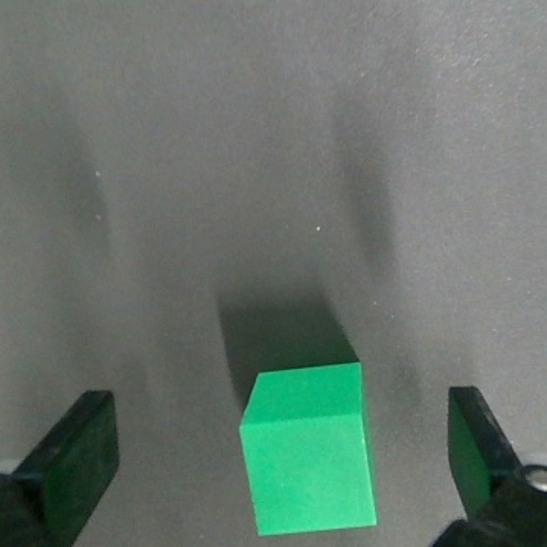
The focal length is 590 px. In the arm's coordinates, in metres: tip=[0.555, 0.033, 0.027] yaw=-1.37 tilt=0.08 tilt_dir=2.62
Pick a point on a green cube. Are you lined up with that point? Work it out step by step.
Green cube: at (305, 421)
Spot straight below the gripper: (284, 429)
Offset right in the picture ≈ 0.006 m
Offset up in the picture ≈ 0.004 m
Picture right, in the arm's axes = (cos(yaw), sin(yaw)) = (cos(-1.37), sin(-1.37)) = (0.199, -0.980)
Picture up, in the arm's axes = (-sin(yaw), cos(yaw)) = (0.980, 0.199)
Move = offset right × picture right + offset up × picture up = 0.006 × (0.199, -0.980) + 0.004 × (0.980, 0.199) = (0.005, -0.005) m
New position = tip + move = (0.555, 0.033) + (0.005, -0.005) = (0.560, 0.028) m
Length of the move = √(0.005² + (-0.005)²) = 0.007 m
Lined up (within 0.02 m)? 0.007 < 0.02, so yes
